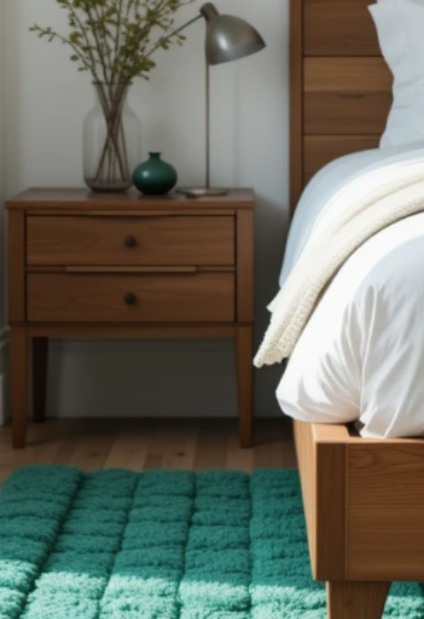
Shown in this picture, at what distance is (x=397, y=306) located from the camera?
1.87 metres

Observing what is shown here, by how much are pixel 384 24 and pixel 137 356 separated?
107 centimetres

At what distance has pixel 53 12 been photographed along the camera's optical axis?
12.2 feet

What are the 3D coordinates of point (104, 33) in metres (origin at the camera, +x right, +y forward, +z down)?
(-0.27, 3.61, -0.69)

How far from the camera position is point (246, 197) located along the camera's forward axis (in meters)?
3.48

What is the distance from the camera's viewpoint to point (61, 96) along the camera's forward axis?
12.4 ft

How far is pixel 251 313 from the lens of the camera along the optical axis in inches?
132

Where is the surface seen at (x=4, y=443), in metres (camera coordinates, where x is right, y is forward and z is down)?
(-0.50, 3.46, 0.32)

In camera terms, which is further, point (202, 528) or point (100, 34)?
point (100, 34)

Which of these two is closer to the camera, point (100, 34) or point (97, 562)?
point (97, 562)

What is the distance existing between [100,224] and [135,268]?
13cm

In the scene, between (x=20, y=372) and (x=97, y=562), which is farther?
(x=20, y=372)

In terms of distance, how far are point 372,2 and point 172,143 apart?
63 cm

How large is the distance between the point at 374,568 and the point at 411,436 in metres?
0.18

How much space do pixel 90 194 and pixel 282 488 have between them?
3.29 feet

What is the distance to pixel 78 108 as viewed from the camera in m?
3.78

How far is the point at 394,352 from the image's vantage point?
1867 millimetres

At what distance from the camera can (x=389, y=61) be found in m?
3.53

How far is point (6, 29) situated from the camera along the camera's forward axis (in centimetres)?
374

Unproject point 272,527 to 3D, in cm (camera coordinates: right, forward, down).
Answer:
(11, 265, 40)

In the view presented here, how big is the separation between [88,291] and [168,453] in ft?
1.39
